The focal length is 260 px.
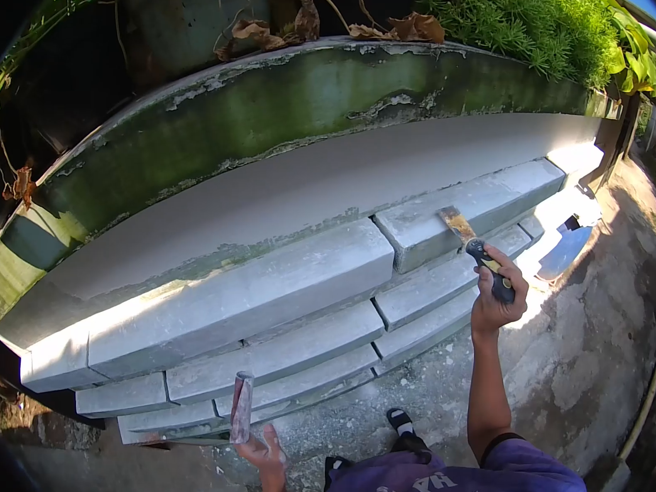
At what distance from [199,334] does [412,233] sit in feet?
1.179

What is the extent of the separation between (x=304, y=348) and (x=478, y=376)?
0.381m

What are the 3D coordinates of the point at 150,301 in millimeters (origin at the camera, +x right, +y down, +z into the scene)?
(-303, 92, 349)

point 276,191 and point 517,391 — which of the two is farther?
point 517,391

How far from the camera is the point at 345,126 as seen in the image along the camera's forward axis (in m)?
0.192

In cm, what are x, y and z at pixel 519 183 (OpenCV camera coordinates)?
(42.4, -14.2, 43.7)

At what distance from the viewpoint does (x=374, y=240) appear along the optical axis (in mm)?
384

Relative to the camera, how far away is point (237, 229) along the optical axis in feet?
1.151

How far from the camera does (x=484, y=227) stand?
43.4 centimetres

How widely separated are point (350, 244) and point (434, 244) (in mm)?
142

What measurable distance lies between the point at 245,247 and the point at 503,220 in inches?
19.95

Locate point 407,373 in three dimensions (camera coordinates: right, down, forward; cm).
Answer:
(47.4, 77.8, 135.4)

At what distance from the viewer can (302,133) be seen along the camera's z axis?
7.26 inches

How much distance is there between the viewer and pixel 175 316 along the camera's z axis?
329mm

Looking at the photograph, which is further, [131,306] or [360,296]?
[360,296]

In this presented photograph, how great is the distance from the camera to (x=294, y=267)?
1.209ft

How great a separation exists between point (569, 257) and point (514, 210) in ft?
5.183

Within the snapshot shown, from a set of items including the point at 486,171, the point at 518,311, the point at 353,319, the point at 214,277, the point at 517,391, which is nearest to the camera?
the point at 518,311

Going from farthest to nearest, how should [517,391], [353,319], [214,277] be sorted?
[517,391] > [353,319] > [214,277]

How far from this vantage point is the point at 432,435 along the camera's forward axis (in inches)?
42.77

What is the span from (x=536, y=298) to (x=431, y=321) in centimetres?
150.4

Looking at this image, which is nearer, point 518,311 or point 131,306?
point 518,311

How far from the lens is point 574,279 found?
60.84 inches
